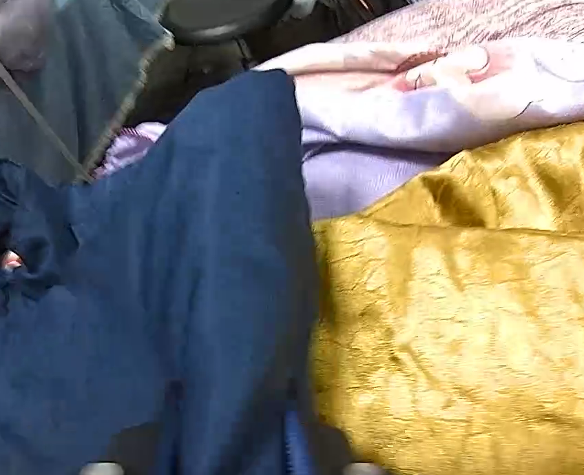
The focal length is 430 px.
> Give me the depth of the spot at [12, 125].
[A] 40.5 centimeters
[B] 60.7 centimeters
B
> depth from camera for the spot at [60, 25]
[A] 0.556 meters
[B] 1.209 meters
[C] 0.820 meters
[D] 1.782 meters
A
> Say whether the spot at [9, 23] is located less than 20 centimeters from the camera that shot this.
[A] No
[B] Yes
A
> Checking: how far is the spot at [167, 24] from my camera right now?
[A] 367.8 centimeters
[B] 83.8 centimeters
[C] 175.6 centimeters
B
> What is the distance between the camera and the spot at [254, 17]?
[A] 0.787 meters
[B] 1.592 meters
A
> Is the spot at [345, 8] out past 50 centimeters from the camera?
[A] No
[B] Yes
B
